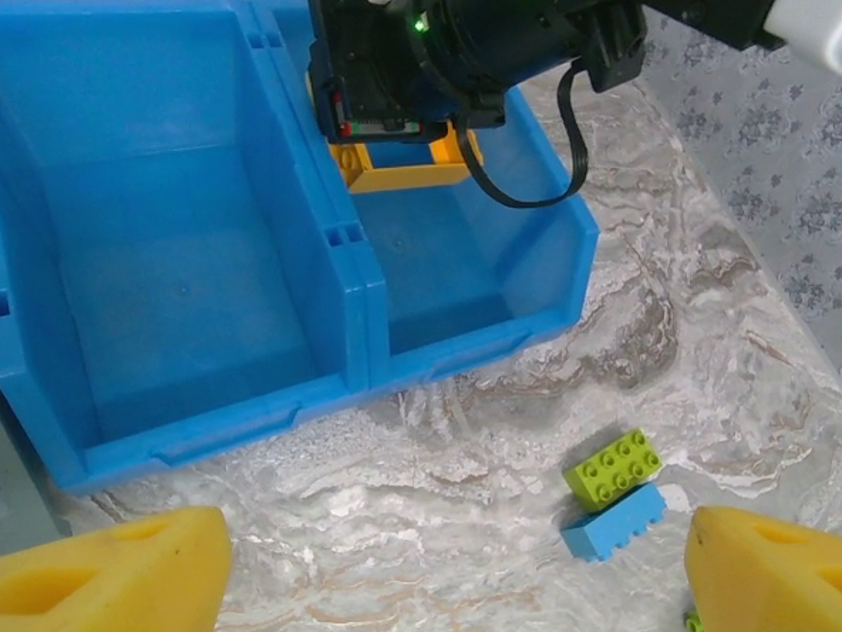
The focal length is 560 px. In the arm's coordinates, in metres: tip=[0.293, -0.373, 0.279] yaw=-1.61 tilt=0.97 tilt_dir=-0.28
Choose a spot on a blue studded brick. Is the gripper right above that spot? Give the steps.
Blue studded brick: at (613, 521)
Spot straight below the gripper: (309, 597)
Offset right in the image: about 0.179 m
Offset up in the image: about 0.044 m
Image right, in the arm's axes = (cos(yaw), sin(yaw)) = (cos(-1.61), sin(-1.61)) = (-0.039, -0.999)
Image up, in the arm's axes = (-sin(yaw), cos(yaw)) = (0.999, -0.039)
Move = offset right * image right + offset up * image up = 0.179 * (-0.039, -0.999) + 0.044 * (0.999, -0.039) = (0.037, -0.181) m
New position = tip + move = (0.293, -0.373) + (0.037, -0.181) = (0.330, -0.554) m
Length of the move = sqrt(0.037^2 + (-0.181)^2) = 0.185 m
Lined up (within 0.02 m)? 0.185 >= 0.02, so no
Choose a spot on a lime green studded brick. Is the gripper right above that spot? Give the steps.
Lime green studded brick: at (613, 469)
Spot straight below the gripper: (309, 597)
Offset right in the image: about 0.191 m
Offset up in the image: about 0.081 m
Image right, in the arm's axes = (cos(yaw), sin(yaw)) = (cos(-1.61), sin(-1.61)) = (-0.039, -0.999)
Image up, in the arm's axes = (-sin(yaw), cos(yaw)) = (0.999, -0.039)
Move = offset right * image right + offset up * image up = 0.191 * (-0.039, -0.999) + 0.081 * (0.999, -0.039) = (0.073, -0.194) m
New position = tip + move = (0.293, -0.373) + (0.073, -0.194) = (0.366, -0.567) m
Length of the move = sqrt(0.073^2 + (-0.194)^2) = 0.207 m
Lined up (within 0.02 m)? 0.207 >= 0.02, so no
